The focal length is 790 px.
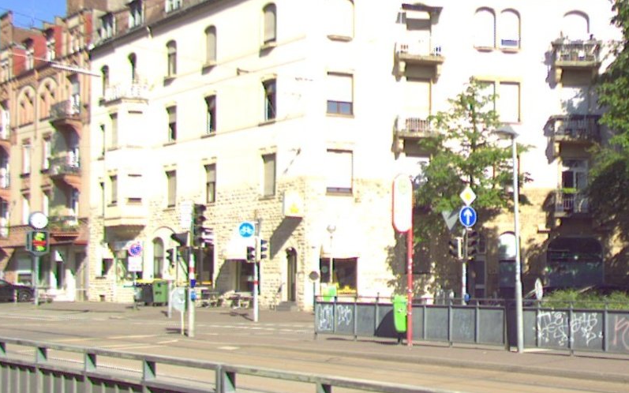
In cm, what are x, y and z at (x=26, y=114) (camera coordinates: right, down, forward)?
(-1973, -540, 6092)

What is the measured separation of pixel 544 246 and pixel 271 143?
13649 mm

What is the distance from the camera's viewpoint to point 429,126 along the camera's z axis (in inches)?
1425

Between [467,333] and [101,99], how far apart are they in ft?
135

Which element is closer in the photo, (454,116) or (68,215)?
(454,116)

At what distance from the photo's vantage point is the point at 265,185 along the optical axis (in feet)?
126

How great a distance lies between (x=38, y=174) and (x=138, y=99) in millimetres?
14795

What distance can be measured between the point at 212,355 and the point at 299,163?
2018 cm

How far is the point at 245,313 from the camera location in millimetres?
37119

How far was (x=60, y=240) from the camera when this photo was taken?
54.2 metres

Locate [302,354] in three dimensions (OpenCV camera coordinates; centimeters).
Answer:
(-22, 306, 1575)

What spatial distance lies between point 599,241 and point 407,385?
27.4 metres

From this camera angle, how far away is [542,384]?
1076 centimetres

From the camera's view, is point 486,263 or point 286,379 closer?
point 286,379

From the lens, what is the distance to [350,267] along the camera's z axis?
40.7 metres

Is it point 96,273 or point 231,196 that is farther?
point 96,273

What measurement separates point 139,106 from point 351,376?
37.0 meters

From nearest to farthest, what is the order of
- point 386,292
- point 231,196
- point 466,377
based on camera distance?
point 466,377, point 386,292, point 231,196

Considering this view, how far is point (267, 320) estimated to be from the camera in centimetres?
3284

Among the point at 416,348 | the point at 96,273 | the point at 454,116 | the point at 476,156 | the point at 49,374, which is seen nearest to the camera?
the point at 49,374

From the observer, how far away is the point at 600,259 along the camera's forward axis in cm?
3841

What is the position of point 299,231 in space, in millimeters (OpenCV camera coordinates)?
(-569, 1552, 35777)

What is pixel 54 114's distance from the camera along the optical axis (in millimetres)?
54456
